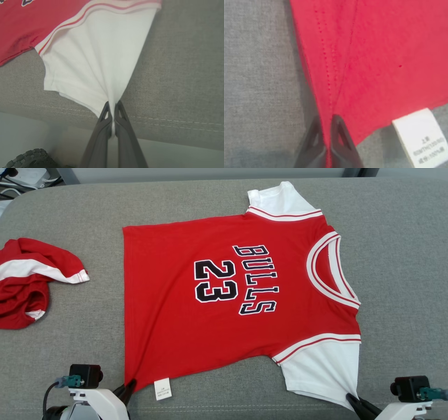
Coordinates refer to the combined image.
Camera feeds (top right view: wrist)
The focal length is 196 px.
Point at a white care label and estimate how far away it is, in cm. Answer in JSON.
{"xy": [422, 140], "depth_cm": 11.2}
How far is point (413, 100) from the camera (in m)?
0.121
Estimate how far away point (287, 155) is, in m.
0.110
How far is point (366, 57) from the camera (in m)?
0.117
